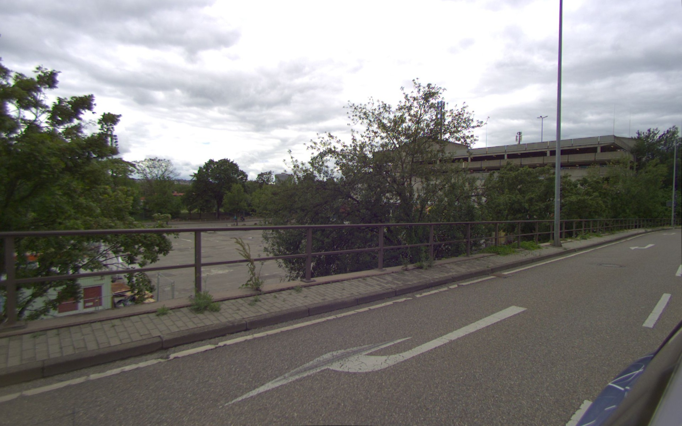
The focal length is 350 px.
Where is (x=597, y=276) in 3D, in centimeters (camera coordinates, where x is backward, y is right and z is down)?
(-836, 619, 155)

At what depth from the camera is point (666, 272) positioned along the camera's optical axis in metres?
9.04

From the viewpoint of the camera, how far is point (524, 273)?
885 cm

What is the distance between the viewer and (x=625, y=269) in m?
9.41

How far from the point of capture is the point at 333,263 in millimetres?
12764

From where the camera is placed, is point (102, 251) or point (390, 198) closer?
point (102, 251)

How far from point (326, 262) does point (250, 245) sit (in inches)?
214

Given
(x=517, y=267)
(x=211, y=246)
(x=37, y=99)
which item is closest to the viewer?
(x=37, y=99)

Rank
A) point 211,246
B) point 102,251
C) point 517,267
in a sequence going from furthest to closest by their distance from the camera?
point 211,246 → point 517,267 → point 102,251

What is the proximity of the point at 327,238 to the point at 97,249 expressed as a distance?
20.7 feet

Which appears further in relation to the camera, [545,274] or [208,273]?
[208,273]

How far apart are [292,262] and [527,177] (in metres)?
22.1

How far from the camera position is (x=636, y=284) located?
7.56 m

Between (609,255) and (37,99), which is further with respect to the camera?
(609,255)

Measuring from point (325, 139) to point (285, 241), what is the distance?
157 inches

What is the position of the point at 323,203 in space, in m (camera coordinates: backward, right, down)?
(-11.85, -0.43, -0.17)

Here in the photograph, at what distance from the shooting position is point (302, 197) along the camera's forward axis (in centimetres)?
1045

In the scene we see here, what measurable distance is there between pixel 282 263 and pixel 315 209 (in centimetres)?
196

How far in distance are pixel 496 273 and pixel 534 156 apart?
226 ft

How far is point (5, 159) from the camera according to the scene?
14.5 feet

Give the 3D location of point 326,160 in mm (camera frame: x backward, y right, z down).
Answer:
(-11673, -322, -1544)

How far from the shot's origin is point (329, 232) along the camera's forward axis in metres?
10.2

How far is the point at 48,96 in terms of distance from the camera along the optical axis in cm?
554
